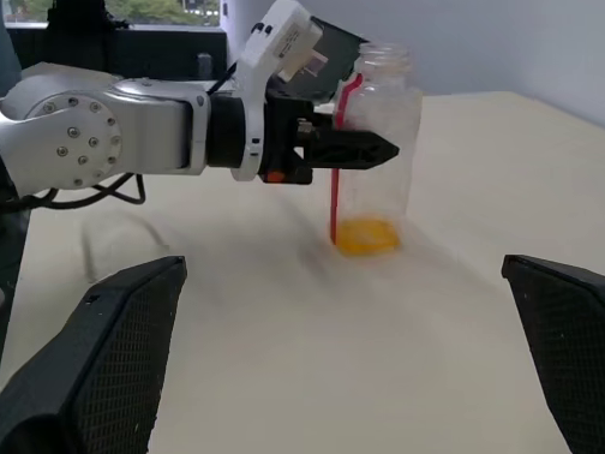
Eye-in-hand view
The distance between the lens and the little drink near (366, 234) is 0.405 metres.
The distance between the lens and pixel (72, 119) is 0.269 metres.
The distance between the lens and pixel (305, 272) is 0.372 metres.
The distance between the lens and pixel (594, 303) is 0.075 metres.
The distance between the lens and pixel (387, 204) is 0.398 metres.
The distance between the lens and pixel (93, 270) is 0.353 metres.
